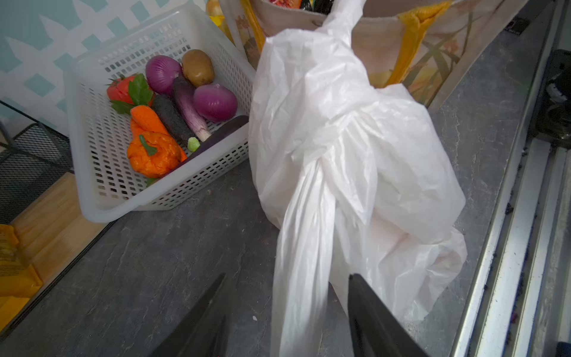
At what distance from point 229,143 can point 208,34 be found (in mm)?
259

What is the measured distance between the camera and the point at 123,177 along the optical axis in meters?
0.301

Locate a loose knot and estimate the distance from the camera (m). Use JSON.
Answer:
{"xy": [324, 160], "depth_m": 0.102}

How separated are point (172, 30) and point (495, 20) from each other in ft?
1.654

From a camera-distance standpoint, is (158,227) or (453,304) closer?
(453,304)

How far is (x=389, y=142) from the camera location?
109 millimetres

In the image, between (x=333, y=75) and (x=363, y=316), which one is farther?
(x=333, y=75)

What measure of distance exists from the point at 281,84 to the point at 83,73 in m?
0.466

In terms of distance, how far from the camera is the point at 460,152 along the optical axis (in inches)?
12.35

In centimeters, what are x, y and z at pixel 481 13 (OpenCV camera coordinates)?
(16.3, -12.6, 16.8)

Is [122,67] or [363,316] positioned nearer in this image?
[363,316]

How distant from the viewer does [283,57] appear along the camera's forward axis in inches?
4.65

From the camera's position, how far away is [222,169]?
1.041 ft

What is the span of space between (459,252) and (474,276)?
0.115 meters

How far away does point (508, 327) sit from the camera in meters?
0.225

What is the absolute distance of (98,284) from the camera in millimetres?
299

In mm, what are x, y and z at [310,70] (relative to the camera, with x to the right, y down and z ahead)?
(11, -51, 106)

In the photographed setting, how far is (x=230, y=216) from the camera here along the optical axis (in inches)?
12.47
